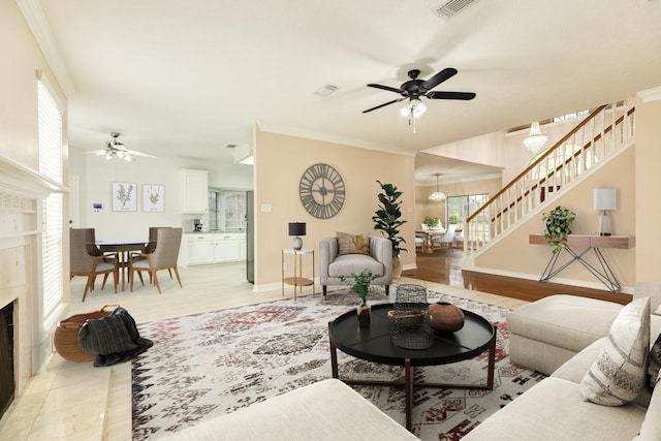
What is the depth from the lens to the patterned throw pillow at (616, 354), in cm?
108.9
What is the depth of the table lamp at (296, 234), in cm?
430.9
